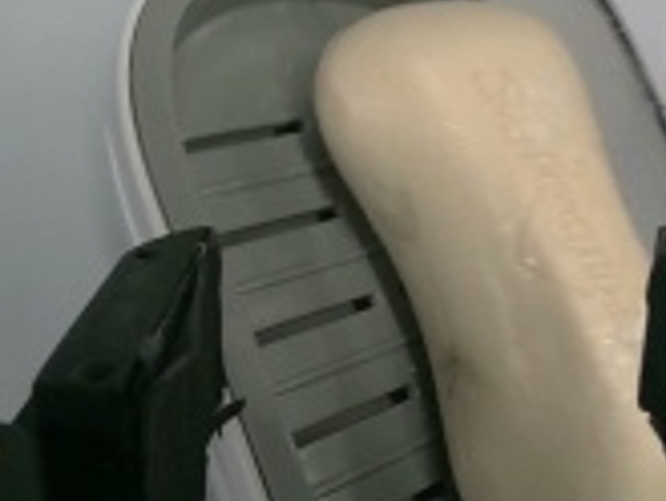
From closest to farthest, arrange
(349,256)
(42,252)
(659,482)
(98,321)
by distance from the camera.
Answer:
(98,321), (659,482), (349,256), (42,252)

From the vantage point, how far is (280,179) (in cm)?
14.8

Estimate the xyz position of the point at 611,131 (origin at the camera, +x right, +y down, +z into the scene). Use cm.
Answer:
(6.3, -2.7, 19.5)

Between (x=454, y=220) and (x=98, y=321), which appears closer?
(x=98, y=321)

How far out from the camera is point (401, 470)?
139 millimetres

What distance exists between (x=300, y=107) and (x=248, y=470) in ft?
0.205

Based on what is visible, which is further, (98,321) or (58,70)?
(58,70)

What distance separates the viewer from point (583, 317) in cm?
13.0

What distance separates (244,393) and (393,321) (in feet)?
0.114

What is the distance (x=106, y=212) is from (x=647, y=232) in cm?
11.8

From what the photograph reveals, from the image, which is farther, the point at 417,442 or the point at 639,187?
the point at 639,187

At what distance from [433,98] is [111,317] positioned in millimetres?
75

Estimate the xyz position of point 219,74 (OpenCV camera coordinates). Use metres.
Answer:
(-0.019, -0.030, 0.150)

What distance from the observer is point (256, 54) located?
0.504 ft

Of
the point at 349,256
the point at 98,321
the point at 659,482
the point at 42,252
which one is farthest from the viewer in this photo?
the point at 42,252

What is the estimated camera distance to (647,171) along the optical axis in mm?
194

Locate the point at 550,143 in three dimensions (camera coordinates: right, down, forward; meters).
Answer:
(0.035, -0.017, 0.137)

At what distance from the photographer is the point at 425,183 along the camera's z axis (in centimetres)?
13.6

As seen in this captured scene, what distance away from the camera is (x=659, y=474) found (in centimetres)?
12.7

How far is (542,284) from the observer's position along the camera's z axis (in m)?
0.131

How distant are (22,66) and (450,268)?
112 millimetres

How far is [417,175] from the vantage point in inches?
5.38
